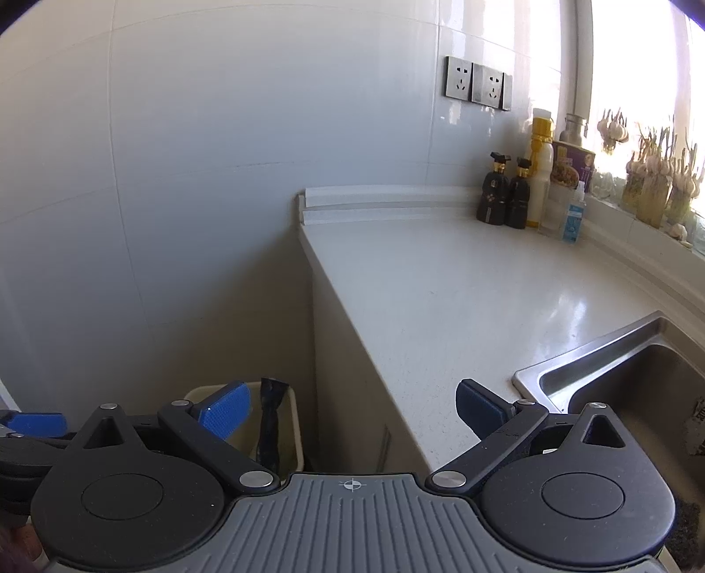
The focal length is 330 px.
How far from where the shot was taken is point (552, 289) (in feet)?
1.345

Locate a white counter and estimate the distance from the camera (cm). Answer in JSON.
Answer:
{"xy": [462, 299], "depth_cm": 37.5}

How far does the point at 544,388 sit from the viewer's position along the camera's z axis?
0.251m

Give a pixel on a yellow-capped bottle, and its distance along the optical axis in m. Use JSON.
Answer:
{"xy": [541, 167], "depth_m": 0.574}

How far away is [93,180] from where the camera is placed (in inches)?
15.63

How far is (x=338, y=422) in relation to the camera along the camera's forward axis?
0.601 m

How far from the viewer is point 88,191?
15.84 inches

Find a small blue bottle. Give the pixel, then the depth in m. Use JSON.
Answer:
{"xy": [573, 216], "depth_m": 0.554}

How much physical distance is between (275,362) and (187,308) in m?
0.236

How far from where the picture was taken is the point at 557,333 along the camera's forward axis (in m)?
0.324

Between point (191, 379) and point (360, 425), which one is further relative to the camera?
point (191, 379)

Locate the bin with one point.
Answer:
(293,434)

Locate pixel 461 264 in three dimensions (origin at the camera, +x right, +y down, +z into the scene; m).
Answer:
(0.153, -0.059, 0.455)

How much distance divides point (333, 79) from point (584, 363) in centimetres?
54.4

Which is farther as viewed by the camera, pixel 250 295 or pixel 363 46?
pixel 250 295

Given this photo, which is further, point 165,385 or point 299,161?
point 165,385

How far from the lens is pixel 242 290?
60.6 cm

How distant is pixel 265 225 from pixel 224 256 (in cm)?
9.4

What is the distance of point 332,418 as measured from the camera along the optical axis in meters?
0.645

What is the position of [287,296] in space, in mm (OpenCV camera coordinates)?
(-139, -17, 645)

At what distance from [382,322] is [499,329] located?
0.127 m

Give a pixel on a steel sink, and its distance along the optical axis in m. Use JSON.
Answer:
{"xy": [630, 379], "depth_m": 0.332}
